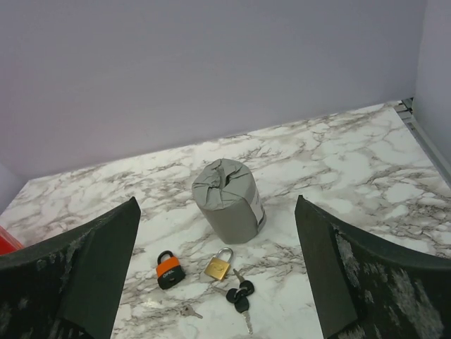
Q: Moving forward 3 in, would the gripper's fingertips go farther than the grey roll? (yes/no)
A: no
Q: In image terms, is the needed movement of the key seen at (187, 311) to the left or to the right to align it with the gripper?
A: right
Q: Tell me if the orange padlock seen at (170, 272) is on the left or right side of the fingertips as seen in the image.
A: left
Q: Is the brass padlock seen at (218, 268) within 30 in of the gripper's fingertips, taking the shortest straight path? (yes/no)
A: yes
